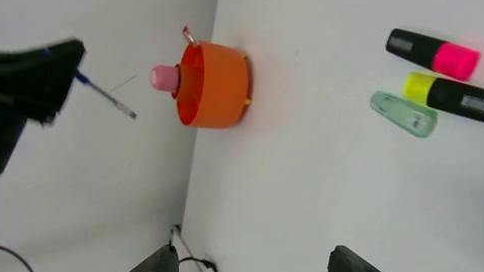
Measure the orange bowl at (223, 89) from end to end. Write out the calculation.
Real size: about 13.7 cm
Edge pixels: (207, 126), (216, 44)
Size in pixels = sqrt((216 - 207)^2 + (126 - 44)^2) = 82 px
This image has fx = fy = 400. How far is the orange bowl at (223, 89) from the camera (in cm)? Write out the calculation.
Distance from the camera = focal length * real size / size in pixels = 400 * 13.7 / 82 = 66.8 cm
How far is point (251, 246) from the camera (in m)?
0.687
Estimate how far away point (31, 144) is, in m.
0.860
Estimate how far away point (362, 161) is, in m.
0.457
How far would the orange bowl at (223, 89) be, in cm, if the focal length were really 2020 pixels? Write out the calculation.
Distance from the camera = focal length * real size / size in pixels = 2020 * 13.7 / 82 = 337.5 cm
